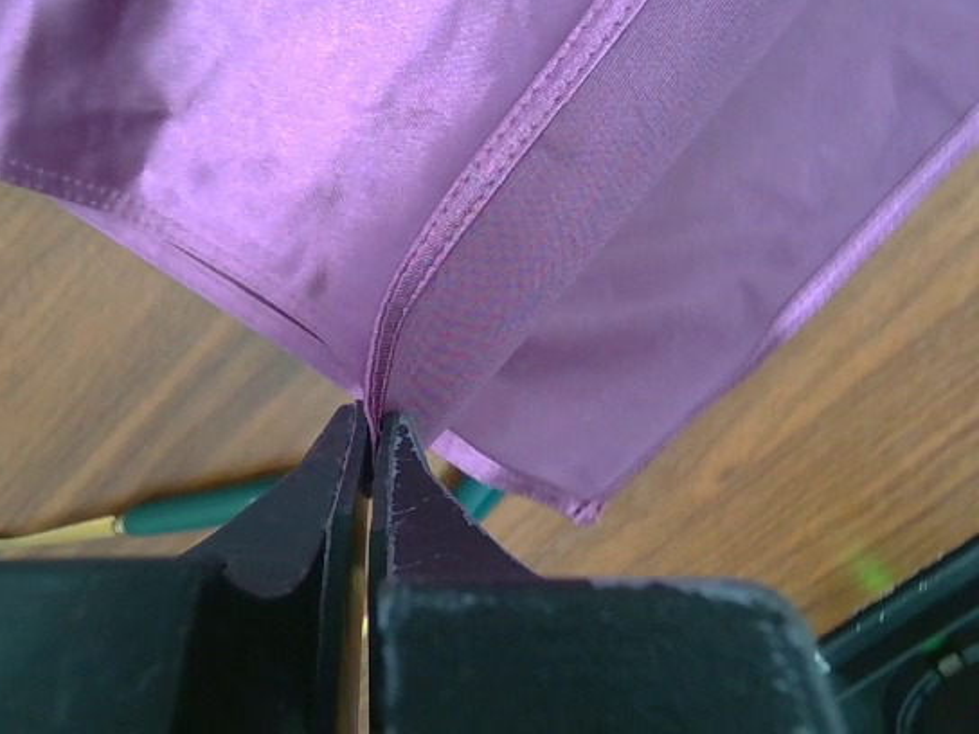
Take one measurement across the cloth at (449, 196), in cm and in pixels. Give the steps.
Physical size ≈ 24.5 cm
Edges: (49, 196), (922, 196)
Apparent size = 922 − 49 = 873 px
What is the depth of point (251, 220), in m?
0.200
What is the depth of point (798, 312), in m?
0.211
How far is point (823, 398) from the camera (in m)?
0.223
